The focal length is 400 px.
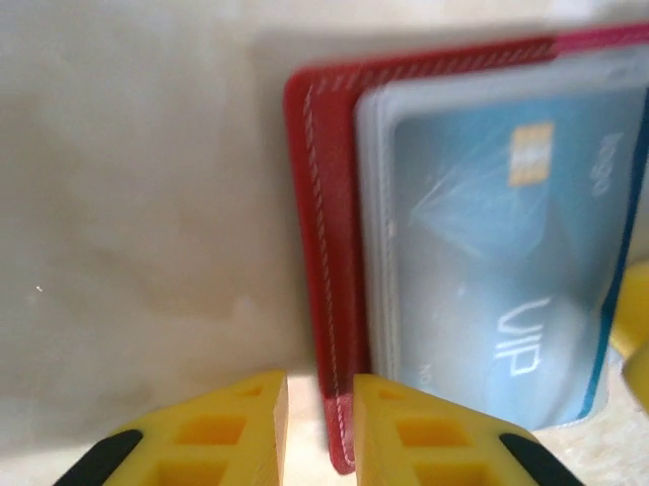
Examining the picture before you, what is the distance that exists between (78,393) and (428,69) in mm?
93

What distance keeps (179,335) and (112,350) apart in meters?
0.013

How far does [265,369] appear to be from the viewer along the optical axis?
93 mm

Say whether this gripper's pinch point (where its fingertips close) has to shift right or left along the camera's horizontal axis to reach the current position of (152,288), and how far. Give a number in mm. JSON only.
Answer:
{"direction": "left", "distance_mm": 33}

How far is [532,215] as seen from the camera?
3.26 inches

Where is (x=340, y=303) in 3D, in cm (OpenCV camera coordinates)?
(0.5, 1.2, 8.4)

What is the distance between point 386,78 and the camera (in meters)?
0.070

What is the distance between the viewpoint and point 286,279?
0.085 m

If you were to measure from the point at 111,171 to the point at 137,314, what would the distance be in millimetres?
28

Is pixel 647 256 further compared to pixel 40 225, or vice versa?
pixel 647 256

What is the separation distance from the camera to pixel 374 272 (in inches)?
3.21

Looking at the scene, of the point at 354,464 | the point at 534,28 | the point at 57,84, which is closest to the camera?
the point at 57,84

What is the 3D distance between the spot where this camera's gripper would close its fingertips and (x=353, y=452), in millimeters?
24

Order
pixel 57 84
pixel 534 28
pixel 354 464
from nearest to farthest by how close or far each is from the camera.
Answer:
1. pixel 57 84
2. pixel 534 28
3. pixel 354 464

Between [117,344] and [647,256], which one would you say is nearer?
[117,344]

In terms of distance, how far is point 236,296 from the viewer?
0.083 meters

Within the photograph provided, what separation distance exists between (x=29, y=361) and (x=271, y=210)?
0.054 m

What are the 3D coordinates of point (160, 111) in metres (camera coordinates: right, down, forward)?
(-0.026, -0.022, 0.065)

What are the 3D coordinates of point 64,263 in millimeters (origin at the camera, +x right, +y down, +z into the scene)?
(-45, 3, 70)

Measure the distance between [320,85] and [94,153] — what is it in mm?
39

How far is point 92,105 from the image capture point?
0.062m

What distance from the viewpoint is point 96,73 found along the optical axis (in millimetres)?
60

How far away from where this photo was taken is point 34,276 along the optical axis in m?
0.069

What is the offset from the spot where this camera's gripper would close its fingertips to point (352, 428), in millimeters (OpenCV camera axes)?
(8, 12, 6)

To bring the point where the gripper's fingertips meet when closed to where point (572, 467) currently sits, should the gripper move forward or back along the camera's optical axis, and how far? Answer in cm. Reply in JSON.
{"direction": "forward", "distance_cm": 7.4}

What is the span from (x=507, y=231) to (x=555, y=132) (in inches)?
0.83
